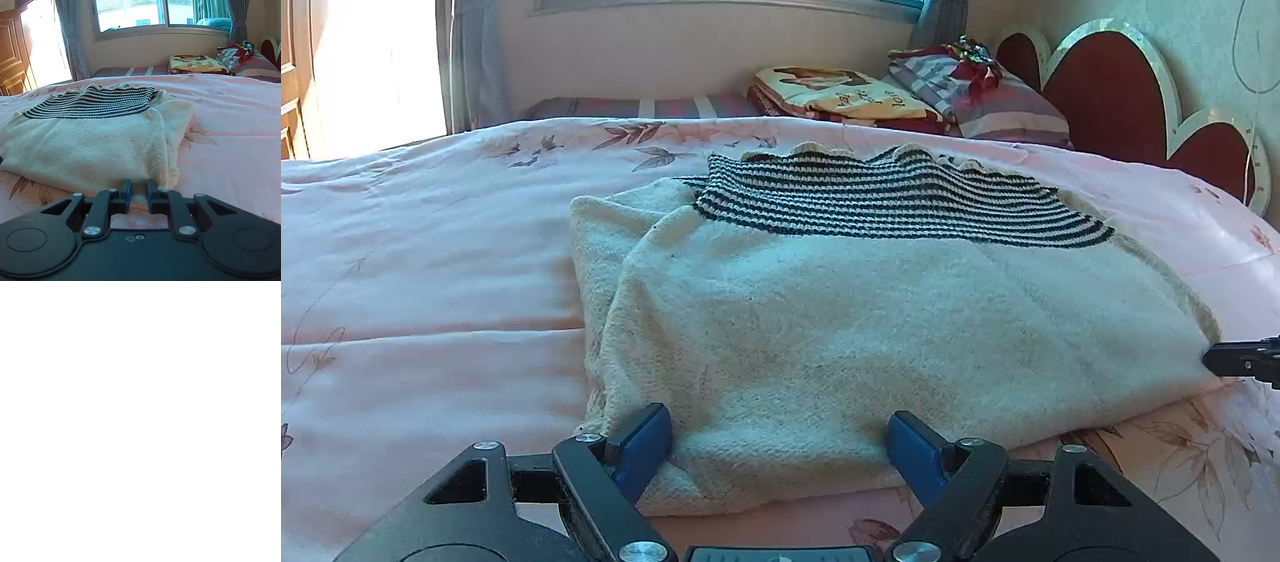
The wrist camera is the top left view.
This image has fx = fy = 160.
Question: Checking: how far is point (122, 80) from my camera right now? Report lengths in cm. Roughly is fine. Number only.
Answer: 43

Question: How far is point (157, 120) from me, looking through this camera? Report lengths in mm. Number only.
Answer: 232

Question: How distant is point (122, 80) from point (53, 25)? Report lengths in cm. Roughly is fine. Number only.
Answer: 292

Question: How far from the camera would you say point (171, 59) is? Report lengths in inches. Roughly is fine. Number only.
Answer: 59

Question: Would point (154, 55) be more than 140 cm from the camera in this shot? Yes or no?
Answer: Yes

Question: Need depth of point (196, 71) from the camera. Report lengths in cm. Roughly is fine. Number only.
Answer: 115

